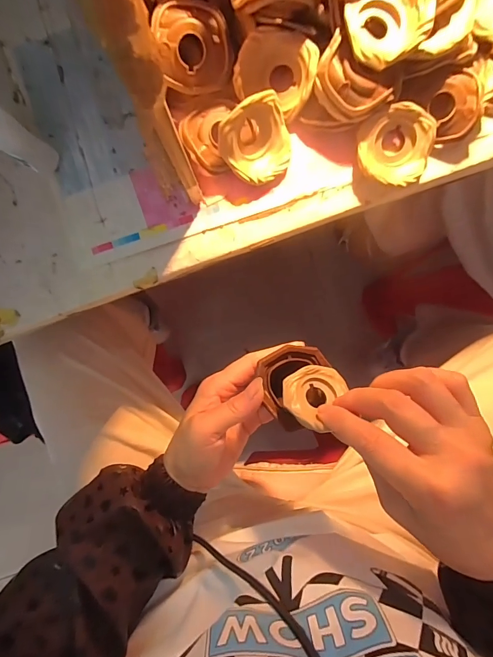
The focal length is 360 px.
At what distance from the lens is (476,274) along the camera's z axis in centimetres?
56.4

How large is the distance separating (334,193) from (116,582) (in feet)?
1.051

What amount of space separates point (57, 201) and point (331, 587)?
1.030ft

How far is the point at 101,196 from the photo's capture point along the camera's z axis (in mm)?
251

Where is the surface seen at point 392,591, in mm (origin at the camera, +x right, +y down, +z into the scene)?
(92, 165, 224)

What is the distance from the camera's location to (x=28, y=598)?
26.1 centimetres

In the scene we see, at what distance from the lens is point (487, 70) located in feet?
0.786

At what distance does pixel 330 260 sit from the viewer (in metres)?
0.972

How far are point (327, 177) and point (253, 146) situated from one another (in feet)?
0.185

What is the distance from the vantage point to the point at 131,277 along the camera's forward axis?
25.4cm

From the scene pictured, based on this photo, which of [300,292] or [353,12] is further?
[300,292]

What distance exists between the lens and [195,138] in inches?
9.44

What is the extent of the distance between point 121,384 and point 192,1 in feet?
0.991

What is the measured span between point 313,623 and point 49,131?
36.1 cm

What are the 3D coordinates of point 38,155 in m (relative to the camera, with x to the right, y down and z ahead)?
(-0.138, -0.114, 0.236)

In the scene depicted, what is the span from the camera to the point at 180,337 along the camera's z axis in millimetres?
932

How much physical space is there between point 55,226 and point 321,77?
20.3 cm

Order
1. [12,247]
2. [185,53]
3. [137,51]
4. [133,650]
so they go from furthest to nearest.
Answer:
[133,650]
[12,247]
[185,53]
[137,51]

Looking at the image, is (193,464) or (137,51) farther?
(193,464)

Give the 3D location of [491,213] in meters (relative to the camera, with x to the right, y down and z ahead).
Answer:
(0.343, -0.162, 0.510)

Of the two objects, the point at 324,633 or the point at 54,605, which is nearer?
the point at 324,633

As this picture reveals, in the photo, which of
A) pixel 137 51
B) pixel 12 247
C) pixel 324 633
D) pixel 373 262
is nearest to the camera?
pixel 137 51

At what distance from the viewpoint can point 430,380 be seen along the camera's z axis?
8.05 inches
